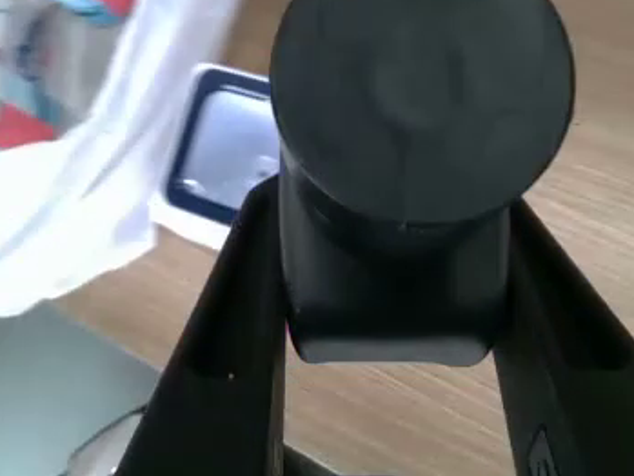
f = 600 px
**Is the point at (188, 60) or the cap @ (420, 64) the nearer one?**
the cap @ (420, 64)

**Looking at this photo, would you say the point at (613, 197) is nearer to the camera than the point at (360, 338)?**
no

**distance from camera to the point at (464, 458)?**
about 14.2 inches

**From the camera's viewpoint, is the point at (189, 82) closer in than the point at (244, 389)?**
no

